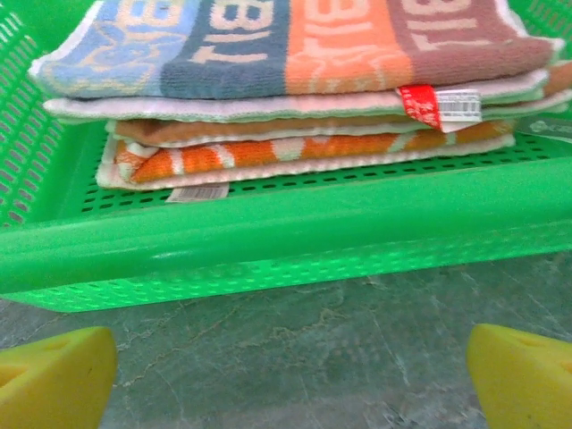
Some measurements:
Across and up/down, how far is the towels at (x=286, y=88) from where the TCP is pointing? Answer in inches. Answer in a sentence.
Move the gripper 0 inches left and 2 inches up.
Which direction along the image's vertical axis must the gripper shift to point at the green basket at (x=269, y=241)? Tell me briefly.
Up from the camera's view.
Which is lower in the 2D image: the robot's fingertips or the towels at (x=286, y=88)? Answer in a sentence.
In the 2D image, the robot's fingertips appear lower than the towels at (x=286, y=88).
